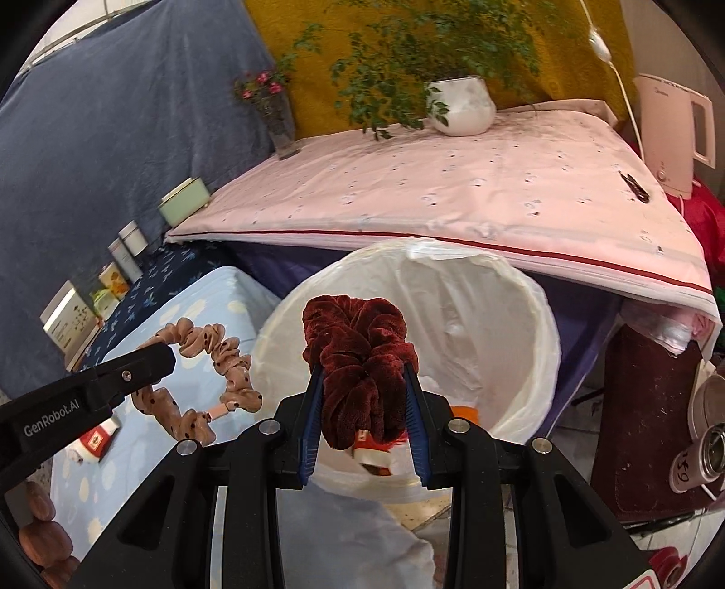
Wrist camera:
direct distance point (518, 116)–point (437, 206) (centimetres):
58.5
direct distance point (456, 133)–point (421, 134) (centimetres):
11.3
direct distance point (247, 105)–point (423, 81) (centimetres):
83.7
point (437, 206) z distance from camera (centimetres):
29.7
